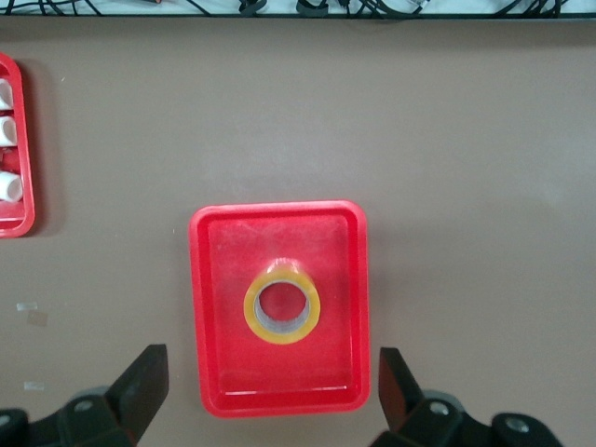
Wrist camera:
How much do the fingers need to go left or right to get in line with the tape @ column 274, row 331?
Something like 2.5 cm left.
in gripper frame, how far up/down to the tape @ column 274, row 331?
It's 13.9 cm down.
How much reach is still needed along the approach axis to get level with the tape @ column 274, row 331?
35.5 cm along the approach axis.
